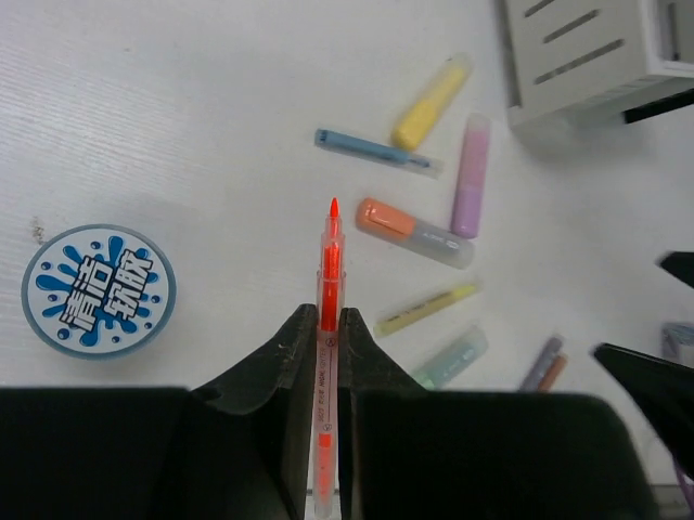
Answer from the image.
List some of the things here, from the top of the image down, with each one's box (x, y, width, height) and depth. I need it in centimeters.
1. white plastic basket: [499, 0, 195, 131], 35.2 cm
2. yellow highlighter: [391, 53, 81, 99], 34.9 cm
3. purple marker: [451, 114, 40, 125], 37.0 cm
4. blue pen: [314, 129, 127, 49], 31.7 cm
5. orange marker: [356, 198, 118, 71], 32.4 cm
6. round blue white coaster: [22, 224, 155, 135], 19.3 cm
7. yellow highlighter: [374, 282, 106, 56], 34.8 cm
8. dark gray marker: [518, 336, 45, 56], 43.2 cm
9. orange marker: [538, 355, 29, 37], 43.5 cm

